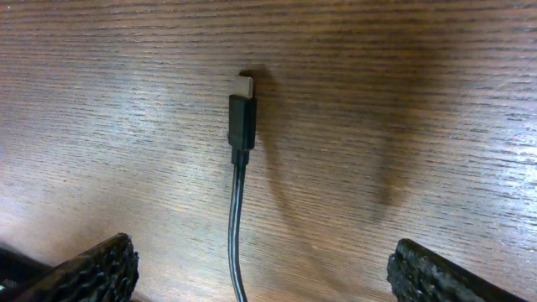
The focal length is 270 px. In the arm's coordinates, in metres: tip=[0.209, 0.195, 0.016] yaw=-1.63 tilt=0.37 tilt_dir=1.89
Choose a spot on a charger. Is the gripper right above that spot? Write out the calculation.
Charger: at (235, 219)
Where the gripper would land: (288, 199)
Error right in the picture ≈ -0.018 m
Error up in the picture ≈ -0.003 m
Picture right, in the arm's axes = (cos(yaw), sin(yaw)) = (cos(-1.63), sin(-1.63)) = (-0.059, -0.998)
Picture up, in the arm's axes = (-sin(yaw), cos(yaw)) = (0.998, -0.059)
Move = error right × picture right + error up × picture up = -0.018 × (-0.059, -0.998) + (-0.003) × (0.998, -0.059) = (-0.002, 0.018) m
New position = tip + move = (0.209, 0.195) + (-0.002, 0.018) = (0.207, 0.213) m
Distance to move = √((-0.002)² + 0.018²) = 0.018 m
Lined up (within 0.02 m)? 0.018 < 0.02, so yes
